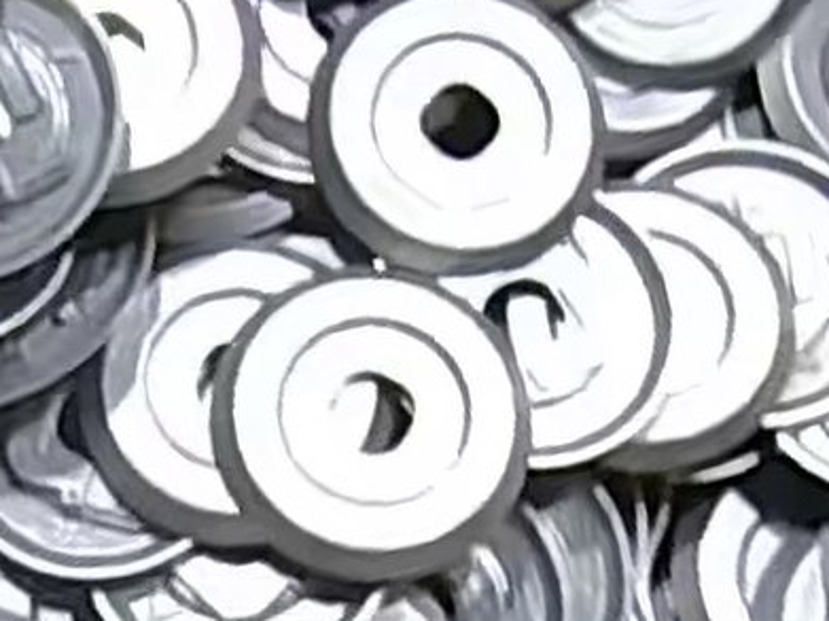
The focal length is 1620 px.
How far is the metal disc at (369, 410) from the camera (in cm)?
43.3
